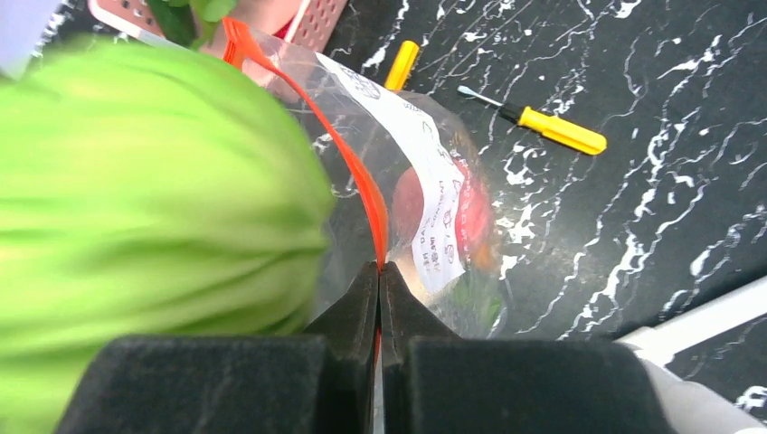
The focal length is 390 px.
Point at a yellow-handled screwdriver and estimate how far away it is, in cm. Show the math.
Location: (557, 130)
Edges: (458, 90), (604, 148)
Span in pixels = √((604 - 458)² + (148 - 90)²) = 157 px
Physical span ≈ 14.9 cm
Depth = focal length × physical span / span in pixels = 390 × 14.9 / 157 = 37.0 cm
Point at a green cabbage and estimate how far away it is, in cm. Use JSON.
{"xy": [166, 198], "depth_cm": 6.3}
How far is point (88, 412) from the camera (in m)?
0.030
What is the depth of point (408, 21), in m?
0.410
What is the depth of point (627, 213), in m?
0.369
